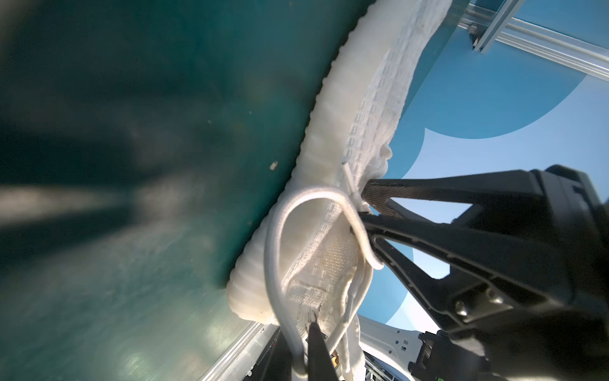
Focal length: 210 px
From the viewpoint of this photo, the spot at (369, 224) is 119 millimeters away.
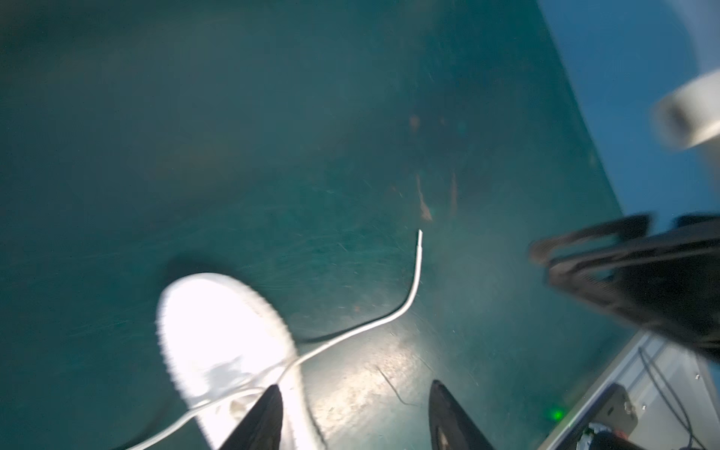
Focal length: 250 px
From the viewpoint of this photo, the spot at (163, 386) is 220 millimeters away.
